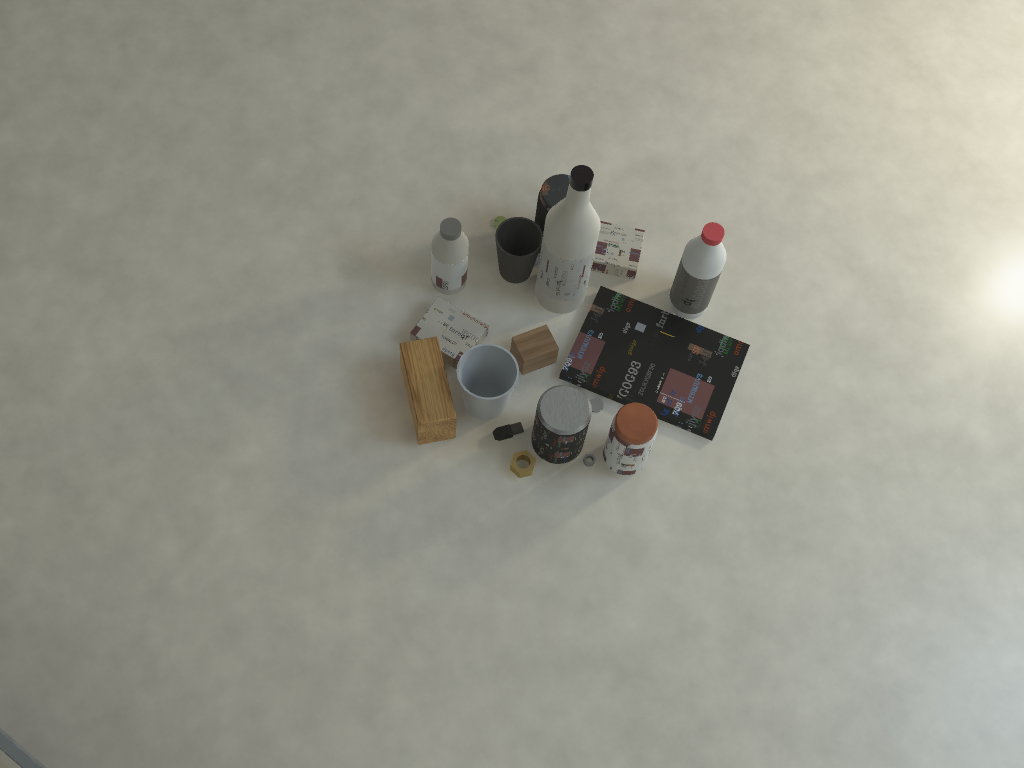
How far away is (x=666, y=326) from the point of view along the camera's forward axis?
191.4cm

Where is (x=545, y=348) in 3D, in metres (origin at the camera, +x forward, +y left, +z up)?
(1.851, -0.048, 0.051)

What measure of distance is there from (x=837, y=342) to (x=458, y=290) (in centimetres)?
56.9

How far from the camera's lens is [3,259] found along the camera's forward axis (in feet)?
6.271

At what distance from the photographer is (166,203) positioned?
1.971 meters

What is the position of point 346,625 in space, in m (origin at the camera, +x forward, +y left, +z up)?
(1.704, 0.217, -0.316)

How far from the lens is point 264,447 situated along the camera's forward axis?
1807 millimetres

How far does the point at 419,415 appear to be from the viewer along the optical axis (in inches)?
69.44

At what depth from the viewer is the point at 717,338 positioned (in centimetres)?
191.0

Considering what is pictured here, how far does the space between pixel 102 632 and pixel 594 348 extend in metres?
0.777

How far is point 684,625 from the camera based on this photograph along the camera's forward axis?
1732 millimetres

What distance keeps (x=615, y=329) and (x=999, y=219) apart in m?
0.659

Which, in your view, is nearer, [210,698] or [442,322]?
[210,698]

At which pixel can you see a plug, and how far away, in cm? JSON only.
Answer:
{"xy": [507, 431], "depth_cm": 182.4}

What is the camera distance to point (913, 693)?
1.711m

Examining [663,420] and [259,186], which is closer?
[663,420]

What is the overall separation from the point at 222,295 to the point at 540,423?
52.5 cm

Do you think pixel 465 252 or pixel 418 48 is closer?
pixel 465 252
